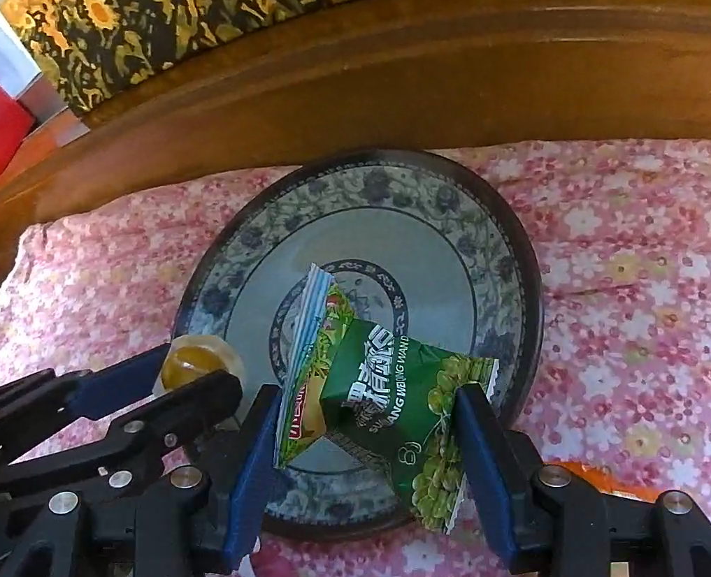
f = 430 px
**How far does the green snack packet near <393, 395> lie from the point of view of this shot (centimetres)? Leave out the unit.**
11.0

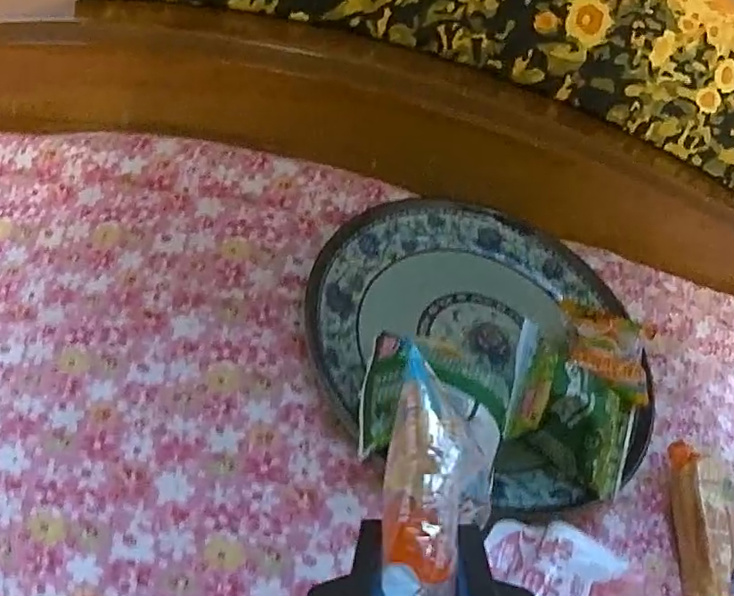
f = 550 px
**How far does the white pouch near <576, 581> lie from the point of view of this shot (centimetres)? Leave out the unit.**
15.1

